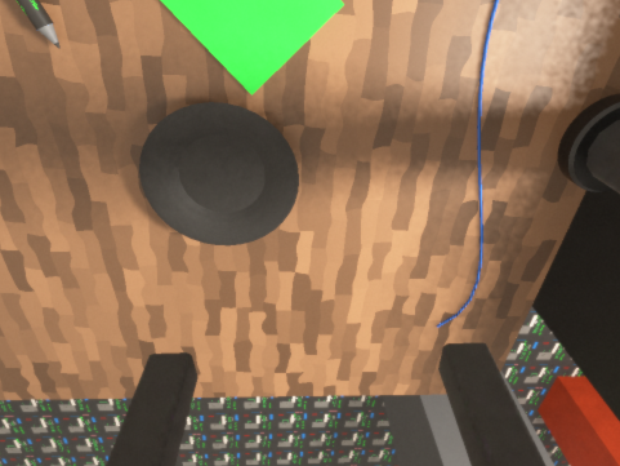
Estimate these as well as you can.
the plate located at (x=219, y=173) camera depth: 36.7cm
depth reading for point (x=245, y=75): 32.2cm
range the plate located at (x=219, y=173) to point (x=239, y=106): 7.0cm
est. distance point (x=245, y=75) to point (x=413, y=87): 14.1cm
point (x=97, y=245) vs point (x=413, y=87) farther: Point (x=97, y=245)
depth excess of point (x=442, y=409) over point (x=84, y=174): 103.1cm
